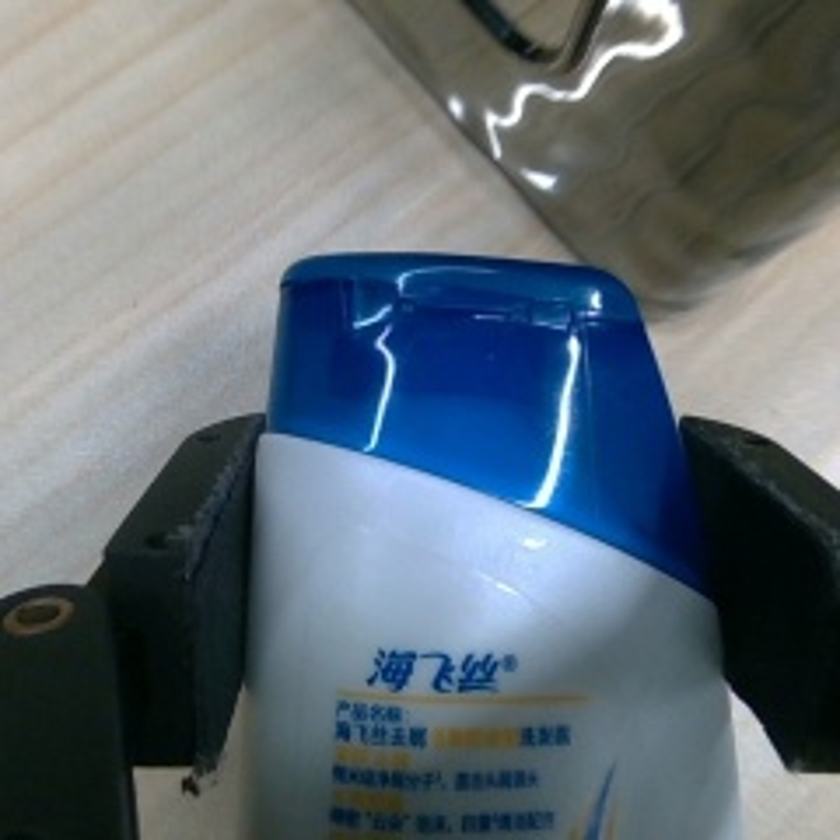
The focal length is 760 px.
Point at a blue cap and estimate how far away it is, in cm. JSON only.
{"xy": [463, 365], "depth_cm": 8.1}
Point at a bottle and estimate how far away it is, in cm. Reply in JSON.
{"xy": [484, 684], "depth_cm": 7.2}
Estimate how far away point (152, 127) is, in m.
0.128
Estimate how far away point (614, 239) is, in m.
0.113
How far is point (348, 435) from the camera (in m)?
0.080
